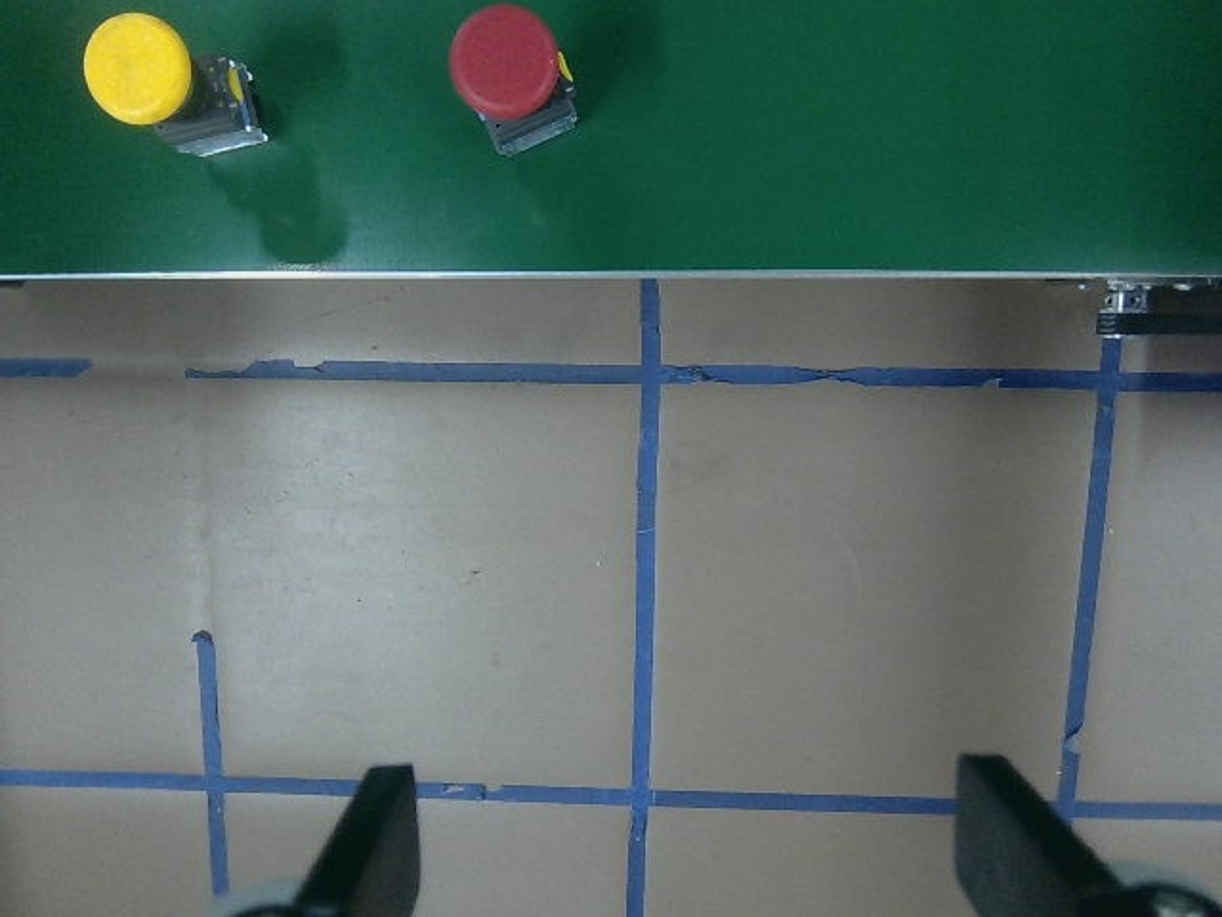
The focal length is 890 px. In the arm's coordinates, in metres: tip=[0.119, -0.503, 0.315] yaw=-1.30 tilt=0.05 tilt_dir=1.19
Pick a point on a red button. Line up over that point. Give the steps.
Red button: at (503, 52)
Spot straight below the gripper: (661, 516)
Offset right in the picture ≈ -0.055 m
Offset up in the picture ≈ 0.194 m
Picture right, in the arm's axes = (cos(yaw), sin(yaw)) = (cos(-1.30), sin(-1.30)) = (0.267, -0.964)
Picture up, in the arm's axes = (-sin(yaw), cos(yaw)) = (0.964, 0.267)
Move = offset right × picture right + offset up × picture up = -0.055 × (0.267, -0.964) + 0.194 × (0.964, 0.267) = (0.172, 0.105) m
Goal = tip + move = (0.119, -0.503) + (0.172, 0.105) = (0.291, -0.398) m
Distance to move = √(0.172² + 0.105²) = 0.202 m
Lined up before moving (within 0.02 m)? 0.202 ≥ 0.02, so no
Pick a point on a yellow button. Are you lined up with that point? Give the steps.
Yellow button: at (138, 62)
Spot straight below the gripper: (661, 516)
Offset right in the picture ≈ -0.186 m
Offset up in the picture ≈ 0.192 m
Picture right, in the arm's axes = (cos(yaw), sin(yaw)) = (cos(-1.30), sin(-1.30)) = (0.267, -0.964)
Picture up, in the arm's axes = (-sin(yaw), cos(yaw)) = (0.964, 0.267)
Move = offset right × picture right + offset up × picture up = -0.186 × (0.267, -0.964) + 0.192 × (0.964, 0.267) = (0.135, 0.231) m
Goal = tip + move = (0.119, -0.503) + (0.135, 0.231) = (0.254, -0.272) m
Distance to move = √(0.135² + 0.231²) = 0.268 m
Lined up (within 0.02 m)? 0.268 ≥ 0.02, so no
